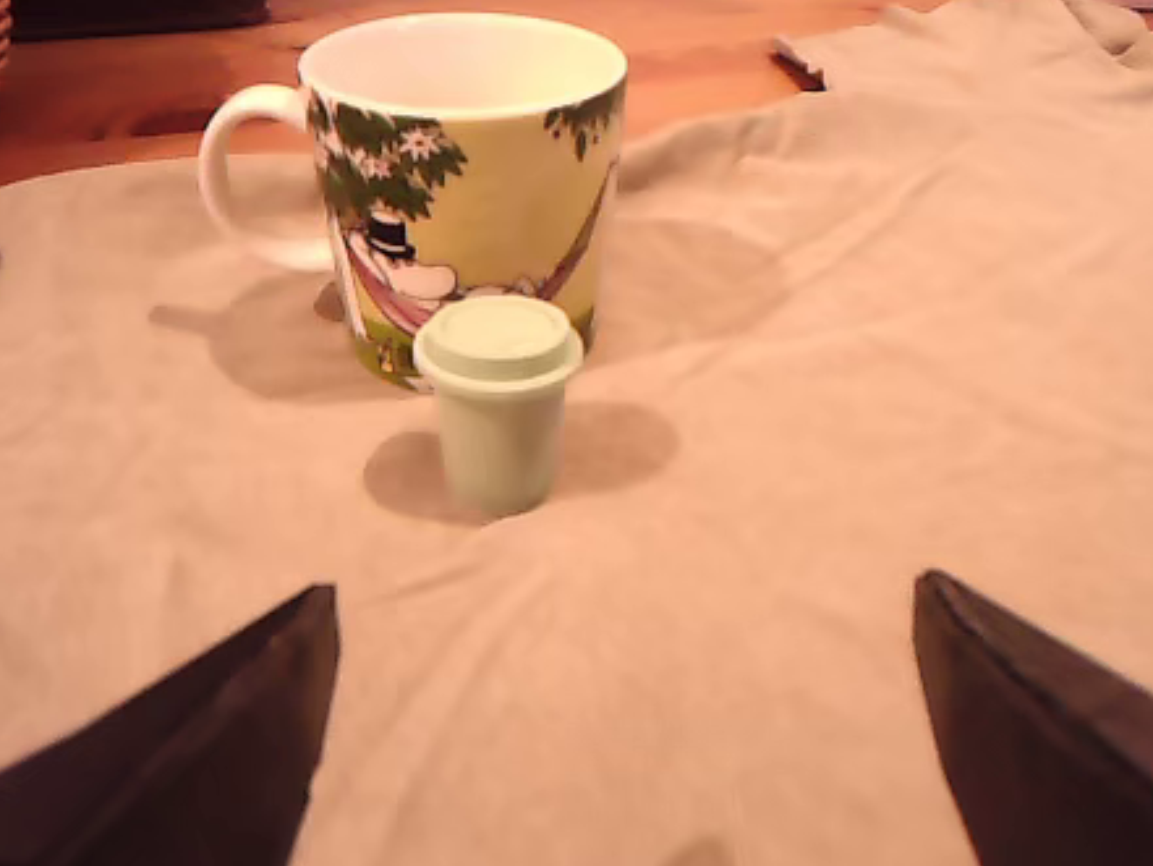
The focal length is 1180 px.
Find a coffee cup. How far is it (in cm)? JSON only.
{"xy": [466, 187], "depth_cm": 27.2}
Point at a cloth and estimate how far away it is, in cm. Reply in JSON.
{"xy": [984, 422], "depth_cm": 30.0}
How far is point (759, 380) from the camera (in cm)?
31.4
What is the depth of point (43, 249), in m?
0.356
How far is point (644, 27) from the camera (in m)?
0.606
